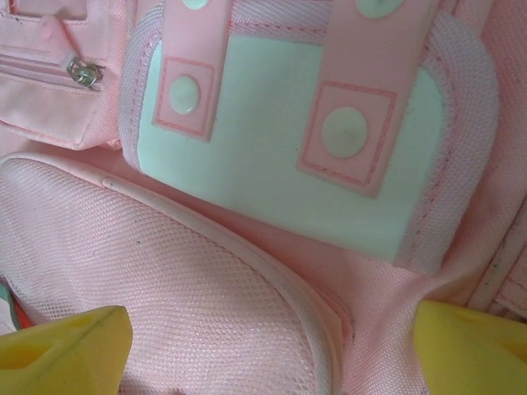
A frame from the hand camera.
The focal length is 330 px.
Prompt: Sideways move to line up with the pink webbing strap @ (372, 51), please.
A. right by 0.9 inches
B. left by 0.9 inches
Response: A

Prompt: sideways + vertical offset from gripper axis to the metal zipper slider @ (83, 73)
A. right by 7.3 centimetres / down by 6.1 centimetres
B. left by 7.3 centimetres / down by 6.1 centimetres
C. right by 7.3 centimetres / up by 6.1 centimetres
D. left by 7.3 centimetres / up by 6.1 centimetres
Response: D

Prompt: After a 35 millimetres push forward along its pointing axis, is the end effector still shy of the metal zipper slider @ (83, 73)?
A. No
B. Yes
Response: B

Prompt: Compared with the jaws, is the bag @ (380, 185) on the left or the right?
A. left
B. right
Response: B

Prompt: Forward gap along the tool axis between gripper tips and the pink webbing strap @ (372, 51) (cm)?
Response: 1.4 centimetres

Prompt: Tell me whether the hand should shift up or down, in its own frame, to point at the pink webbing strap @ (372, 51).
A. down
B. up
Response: B

